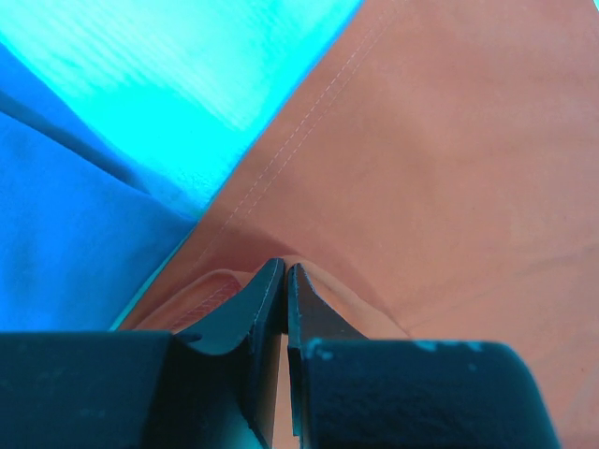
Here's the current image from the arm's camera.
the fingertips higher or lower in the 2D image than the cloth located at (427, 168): lower
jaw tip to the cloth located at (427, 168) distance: 11 centimeters
